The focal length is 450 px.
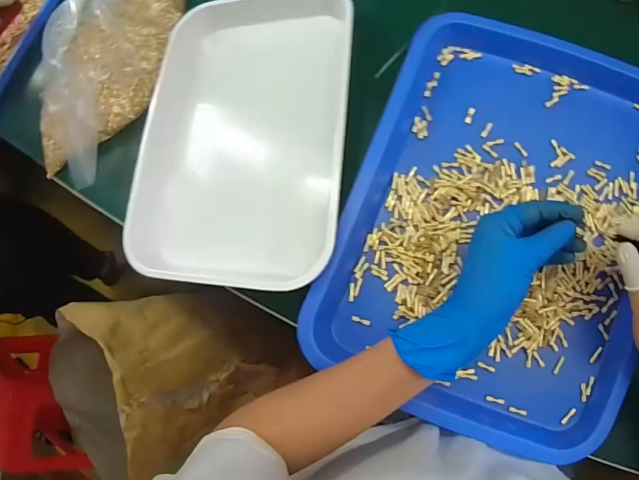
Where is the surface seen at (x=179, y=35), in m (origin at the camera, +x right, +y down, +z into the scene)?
(-0.178, -0.257, 0.500)

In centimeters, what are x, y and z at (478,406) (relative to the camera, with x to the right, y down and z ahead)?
(14.1, 14.9, 35.6)

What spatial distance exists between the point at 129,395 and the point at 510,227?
677mm

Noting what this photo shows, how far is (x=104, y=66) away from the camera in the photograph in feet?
1.672

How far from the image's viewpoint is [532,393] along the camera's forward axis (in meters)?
0.351

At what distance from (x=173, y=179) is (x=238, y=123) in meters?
0.117

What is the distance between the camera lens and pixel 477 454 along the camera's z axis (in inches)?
12.20

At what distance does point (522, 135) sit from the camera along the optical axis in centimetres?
39.7

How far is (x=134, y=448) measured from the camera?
0.687m

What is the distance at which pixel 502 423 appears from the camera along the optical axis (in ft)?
1.129

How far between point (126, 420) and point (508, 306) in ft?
2.208

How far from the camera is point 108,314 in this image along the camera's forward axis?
2.492 ft

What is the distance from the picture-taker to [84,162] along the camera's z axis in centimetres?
50.5

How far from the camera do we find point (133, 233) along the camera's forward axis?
1.511ft

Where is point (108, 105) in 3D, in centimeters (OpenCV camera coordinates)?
(-27.8, -17.2, 51.7)
